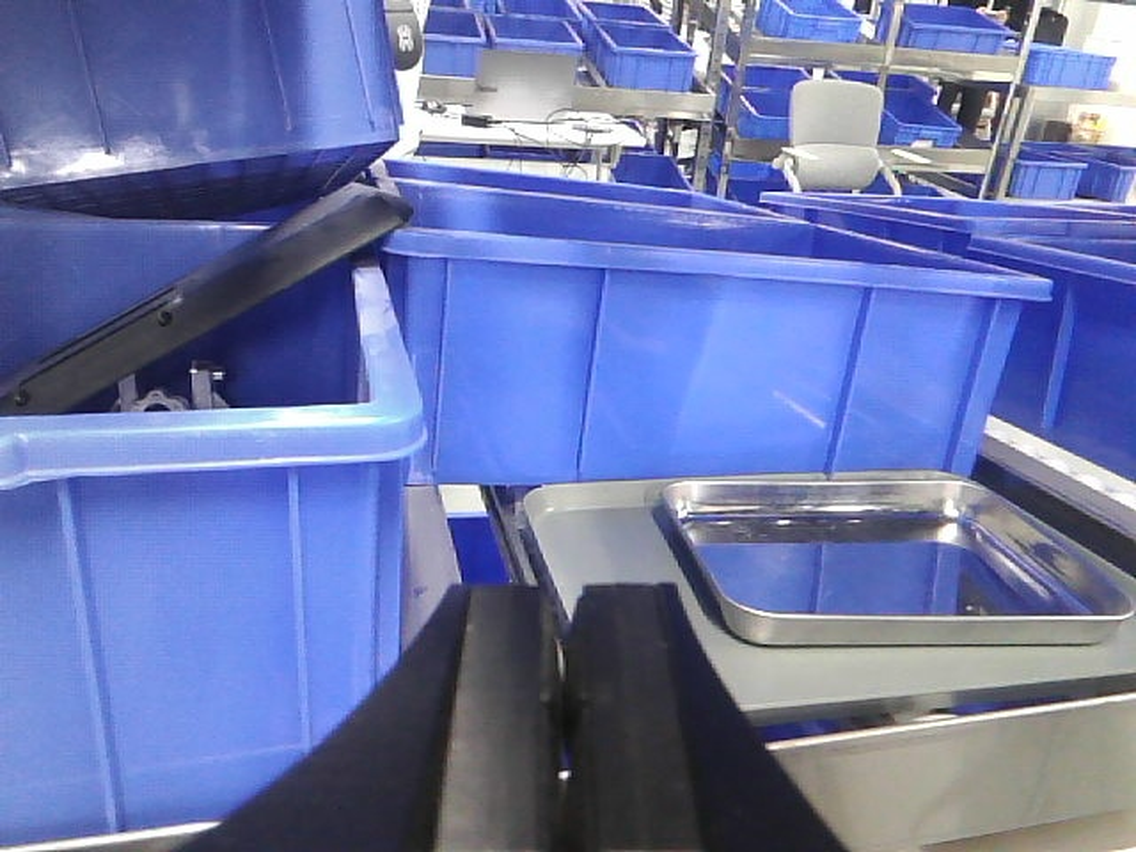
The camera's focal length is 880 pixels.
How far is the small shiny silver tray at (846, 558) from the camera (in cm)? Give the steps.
Actual size ≈ 26.9 cm
Edge pixels: (688, 560), (1098, 557)
Apparent size = √((1098 - 688)² + (560 - 557)²) = 410 px
Depth = focal length · actual size / apparent size = 880 · 26.9 / 410 = 57.7 cm
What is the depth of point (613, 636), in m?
0.10
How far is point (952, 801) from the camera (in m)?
0.41
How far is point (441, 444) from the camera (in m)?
0.59
